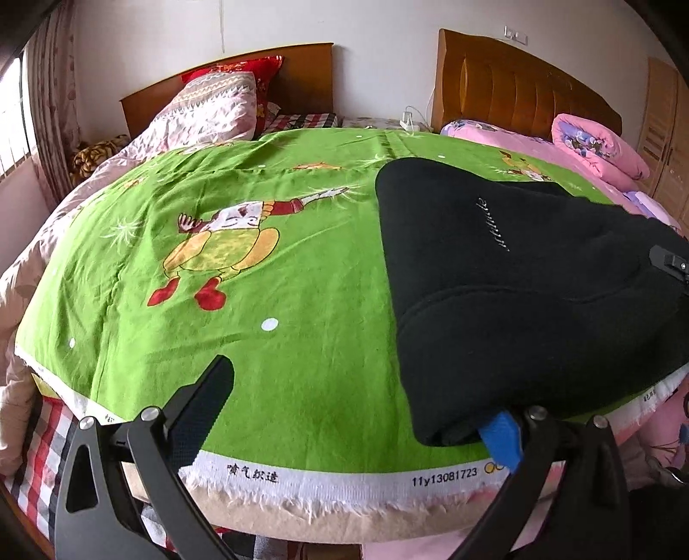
Question: Looking at this photo, is the black pants @ (517,276) farther from the camera than the green cartoon bedsheet @ (259,267)?
Answer: No

Question: How far does the spot at pixel (136,294) lie from the point of view of this shot?
Answer: Close to 17.0cm.

Question: Looking at this photo, would you say the spot at pixel (473,75) is nearer to the camera than the spot at pixel (305,148)?
Answer: No

Question: What distance is the spot at pixel (294,283) from the camera at?
Answer: I'd say 17.5cm.

Question: Tell me how far into the scene the spot at pixel (412,238) sits, measured from the camera.
Answer: Somewhere near 14.7cm.

Question: Not the pixel distance, the real one: how far is the spot at pixel (136,294) from the black pants @ (517,276)?
Answer: They're about 27.0cm apart.

Question: Along the viewing direction, how far away is the spot at pixel (486,130)?
Answer: 99.5cm, roughly.

